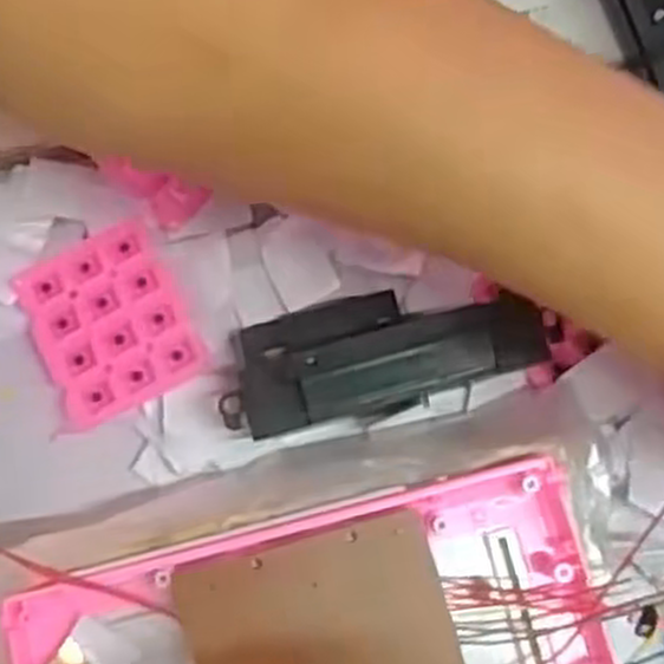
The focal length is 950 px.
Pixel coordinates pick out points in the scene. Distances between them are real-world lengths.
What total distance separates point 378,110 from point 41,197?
173mm

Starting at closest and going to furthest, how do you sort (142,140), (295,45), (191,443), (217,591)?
(295,45) → (142,140) → (217,591) → (191,443)

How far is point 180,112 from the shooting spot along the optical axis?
0.209m

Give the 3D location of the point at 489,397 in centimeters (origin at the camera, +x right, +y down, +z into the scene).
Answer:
(5.1, 2.1, 31.9)

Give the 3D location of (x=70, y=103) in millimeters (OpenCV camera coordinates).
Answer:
(-61, -53, 215)

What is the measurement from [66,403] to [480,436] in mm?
135

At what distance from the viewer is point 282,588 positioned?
276 mm

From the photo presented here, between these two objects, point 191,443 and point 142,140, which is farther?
point 191,443

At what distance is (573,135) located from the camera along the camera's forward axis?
0.204 metres

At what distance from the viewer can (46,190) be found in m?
0.332

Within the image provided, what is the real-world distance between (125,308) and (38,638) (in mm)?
105

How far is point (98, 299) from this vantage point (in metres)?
0.320

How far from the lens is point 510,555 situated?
292 mm

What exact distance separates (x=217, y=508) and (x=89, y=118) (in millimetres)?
126

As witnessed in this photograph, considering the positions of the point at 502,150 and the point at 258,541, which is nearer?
the point at 502,150

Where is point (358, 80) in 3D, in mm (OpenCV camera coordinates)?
(5, -53, 199)

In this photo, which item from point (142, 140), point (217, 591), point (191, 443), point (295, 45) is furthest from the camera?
point (191, 443)

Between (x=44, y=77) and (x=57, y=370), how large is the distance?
13.1 cm

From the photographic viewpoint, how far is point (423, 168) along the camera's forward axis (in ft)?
0.686

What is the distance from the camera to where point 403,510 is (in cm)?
28.2

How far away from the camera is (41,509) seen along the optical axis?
1.029 feet

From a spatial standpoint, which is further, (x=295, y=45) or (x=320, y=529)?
(x=320, y=529)

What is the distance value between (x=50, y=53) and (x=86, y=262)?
0.400 ft
